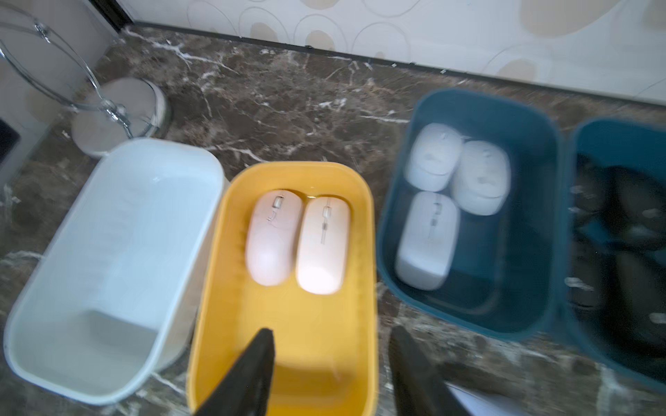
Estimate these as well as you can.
[INFO] axial distance tip to the yellow box @ (x=324, y=328): 0.121 m.
[INFO] L/R of the white storage box @ (x=100, y=322) w.r.t. gripper: Left.
[INFO] camera range to the white storage box @ (x=100, y=322): 0.286 m.
